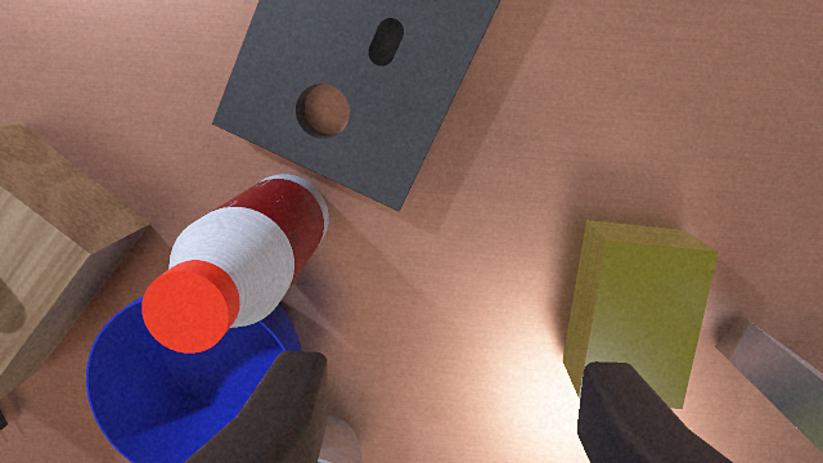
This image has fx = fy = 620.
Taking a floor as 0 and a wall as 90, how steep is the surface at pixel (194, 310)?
0°

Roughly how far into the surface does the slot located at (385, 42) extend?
1.6cm

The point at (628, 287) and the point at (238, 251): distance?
19.2cm

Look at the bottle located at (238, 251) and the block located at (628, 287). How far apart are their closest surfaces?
14.5cm

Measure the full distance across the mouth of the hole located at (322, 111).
2.8cm

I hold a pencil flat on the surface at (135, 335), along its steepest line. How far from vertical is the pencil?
17°

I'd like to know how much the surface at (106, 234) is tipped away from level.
90°

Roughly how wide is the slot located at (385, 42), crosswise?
1.3cm

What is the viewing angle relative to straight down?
14°

